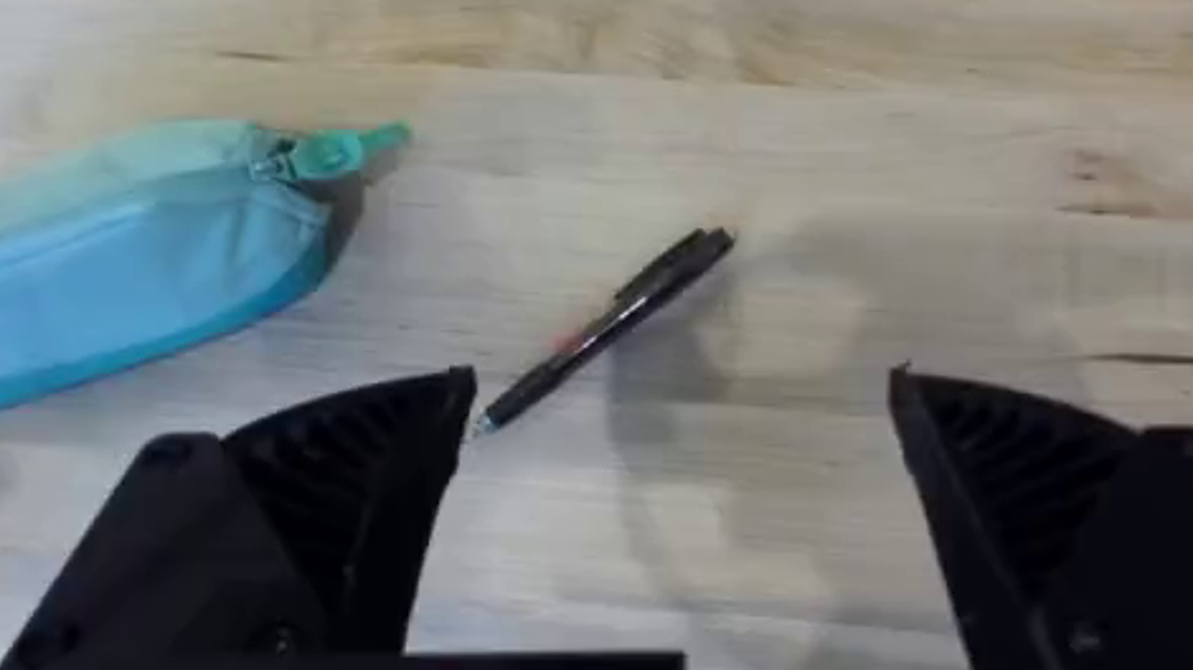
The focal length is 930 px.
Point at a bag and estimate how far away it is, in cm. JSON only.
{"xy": [135, 249], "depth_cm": 33.2}
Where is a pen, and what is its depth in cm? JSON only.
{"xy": [671, 272], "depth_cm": 38.7}
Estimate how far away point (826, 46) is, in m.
0.39
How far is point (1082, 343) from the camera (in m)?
0.38
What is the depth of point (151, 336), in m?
0.38
